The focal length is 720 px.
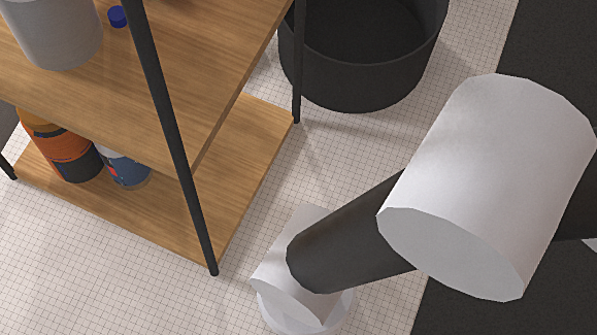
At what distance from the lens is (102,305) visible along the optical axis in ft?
2.628

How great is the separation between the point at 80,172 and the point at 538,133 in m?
0.585

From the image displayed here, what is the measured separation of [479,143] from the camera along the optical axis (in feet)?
1.187

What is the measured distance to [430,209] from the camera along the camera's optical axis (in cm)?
34.9

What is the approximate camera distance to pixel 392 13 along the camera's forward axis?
968mm

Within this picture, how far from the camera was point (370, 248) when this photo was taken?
0.480m

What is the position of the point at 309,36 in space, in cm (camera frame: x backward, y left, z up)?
(-95.1, -1.4, 17.1)

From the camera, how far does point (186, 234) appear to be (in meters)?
0.822

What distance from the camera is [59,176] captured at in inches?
33.01

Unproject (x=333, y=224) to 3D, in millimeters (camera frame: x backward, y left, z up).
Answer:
(-543, -26, -43)

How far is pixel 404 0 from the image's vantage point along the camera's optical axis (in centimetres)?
96.4

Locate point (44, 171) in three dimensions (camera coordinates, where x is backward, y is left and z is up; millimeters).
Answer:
(-850, 305, -5)

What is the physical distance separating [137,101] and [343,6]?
45.0 centimetres

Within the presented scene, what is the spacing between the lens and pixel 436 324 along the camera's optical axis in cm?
148.4
